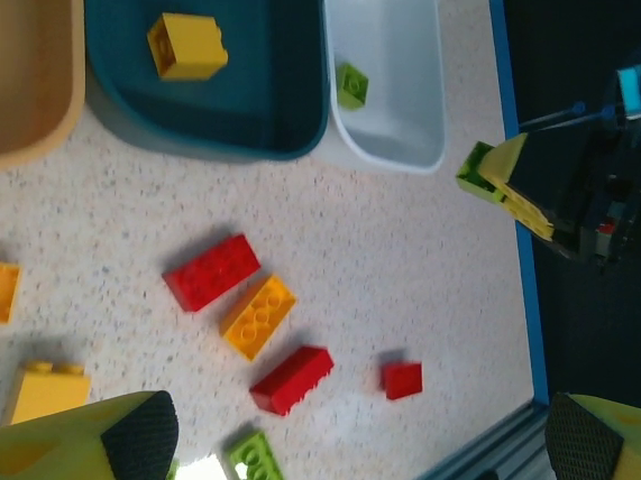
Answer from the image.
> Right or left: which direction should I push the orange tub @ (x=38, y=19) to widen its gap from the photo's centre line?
left
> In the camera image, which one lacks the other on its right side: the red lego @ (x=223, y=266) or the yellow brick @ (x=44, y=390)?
the red lego
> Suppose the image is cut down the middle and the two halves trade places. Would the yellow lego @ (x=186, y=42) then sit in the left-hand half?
no
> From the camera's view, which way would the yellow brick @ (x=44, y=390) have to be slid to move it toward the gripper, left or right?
right
